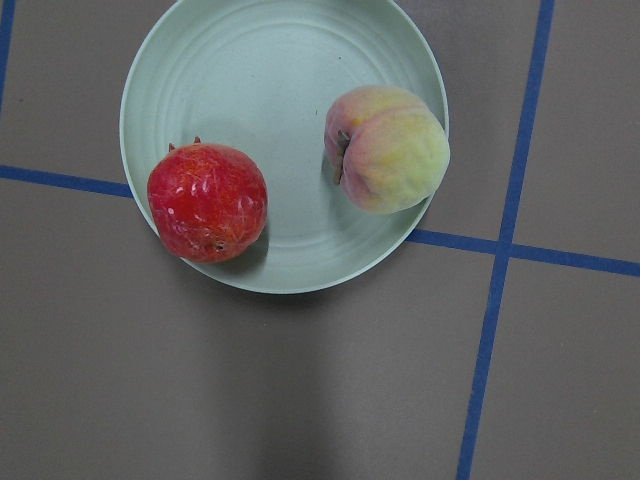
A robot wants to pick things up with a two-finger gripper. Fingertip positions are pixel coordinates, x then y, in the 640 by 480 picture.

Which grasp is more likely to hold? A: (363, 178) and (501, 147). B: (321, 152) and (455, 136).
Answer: B

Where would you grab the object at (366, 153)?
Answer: [[370, 219], [392, 78]]

